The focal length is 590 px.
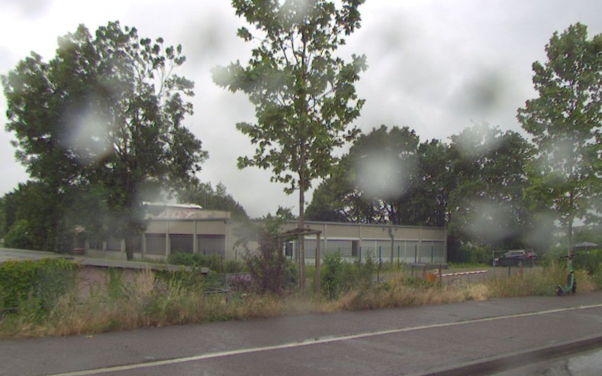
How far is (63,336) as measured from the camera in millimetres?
7583

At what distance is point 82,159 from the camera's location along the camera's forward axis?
108 ft

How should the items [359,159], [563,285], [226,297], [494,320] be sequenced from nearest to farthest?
[226,297] → [494,320] → [563,285] → [359,159]

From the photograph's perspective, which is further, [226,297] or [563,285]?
[563,285]

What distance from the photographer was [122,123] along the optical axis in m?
33.8

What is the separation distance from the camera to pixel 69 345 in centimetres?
703

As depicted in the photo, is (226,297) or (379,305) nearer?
(226,297)

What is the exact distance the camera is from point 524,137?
66.0m

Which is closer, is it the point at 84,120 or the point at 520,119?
the point at 520,119

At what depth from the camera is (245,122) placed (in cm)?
1346

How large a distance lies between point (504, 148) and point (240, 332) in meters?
62.2

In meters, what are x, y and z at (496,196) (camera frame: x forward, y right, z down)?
(74.52, 24.48, 1.13)

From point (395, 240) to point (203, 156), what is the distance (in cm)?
2936

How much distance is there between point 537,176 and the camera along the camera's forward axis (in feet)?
64.7

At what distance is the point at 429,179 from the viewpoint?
232 feet

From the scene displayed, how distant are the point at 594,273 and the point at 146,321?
58.4 feet

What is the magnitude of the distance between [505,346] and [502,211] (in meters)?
55.0

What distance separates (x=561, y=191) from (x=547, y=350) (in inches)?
511

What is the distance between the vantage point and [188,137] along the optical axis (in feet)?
124

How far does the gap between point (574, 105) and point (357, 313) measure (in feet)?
44.1

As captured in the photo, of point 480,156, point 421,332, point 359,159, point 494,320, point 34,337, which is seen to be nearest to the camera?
point 34,337

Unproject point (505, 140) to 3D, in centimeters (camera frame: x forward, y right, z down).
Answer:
(6442, 2200, -481)

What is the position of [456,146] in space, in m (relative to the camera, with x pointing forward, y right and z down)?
(68.02, 17.72, -4.47)
